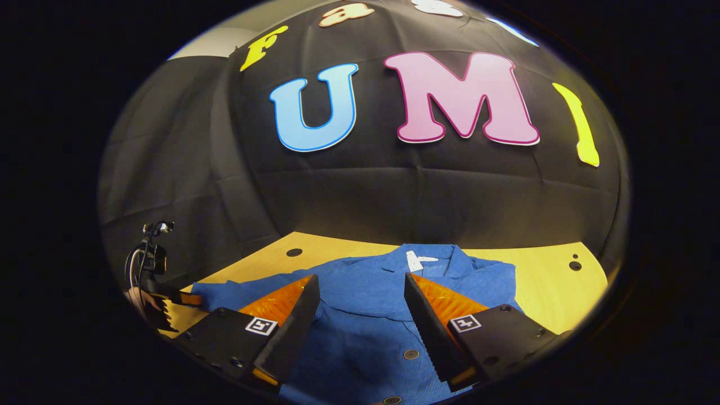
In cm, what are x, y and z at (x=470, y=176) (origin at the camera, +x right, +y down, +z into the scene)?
(26.4, -8.3, 37.4)

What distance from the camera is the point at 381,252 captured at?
516mm

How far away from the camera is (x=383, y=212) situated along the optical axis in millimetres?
521

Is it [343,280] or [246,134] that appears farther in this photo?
[246,134]

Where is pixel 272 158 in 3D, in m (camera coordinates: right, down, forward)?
(-0.333, -0.207, 0.598)

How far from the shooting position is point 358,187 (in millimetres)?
520

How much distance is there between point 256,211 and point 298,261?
0.387 meters

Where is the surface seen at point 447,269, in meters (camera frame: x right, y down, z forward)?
(0.204, 0.166, 0.369)

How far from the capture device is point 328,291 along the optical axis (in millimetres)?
337

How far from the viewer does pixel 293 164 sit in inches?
23.01

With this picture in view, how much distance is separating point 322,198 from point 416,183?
12.32 inches

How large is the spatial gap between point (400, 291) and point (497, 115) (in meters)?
0.496

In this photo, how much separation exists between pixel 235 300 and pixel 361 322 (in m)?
0.270

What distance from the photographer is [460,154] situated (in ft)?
1.200

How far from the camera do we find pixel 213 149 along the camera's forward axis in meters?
0.539

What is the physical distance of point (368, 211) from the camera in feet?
1.776

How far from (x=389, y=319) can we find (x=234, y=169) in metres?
0.803

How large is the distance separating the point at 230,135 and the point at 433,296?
89.3 centimetres

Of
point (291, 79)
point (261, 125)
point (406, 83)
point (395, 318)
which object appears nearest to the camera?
point (395, 318)

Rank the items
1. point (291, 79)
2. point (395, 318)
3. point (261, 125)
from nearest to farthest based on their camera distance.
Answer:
point (395, 318) < point (291, 79) < point (261, 125)

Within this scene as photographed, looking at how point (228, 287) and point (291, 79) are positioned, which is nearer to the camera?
point (228, 287)

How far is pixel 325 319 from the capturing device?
24.9 centimetres

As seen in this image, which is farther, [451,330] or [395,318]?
[395,318]
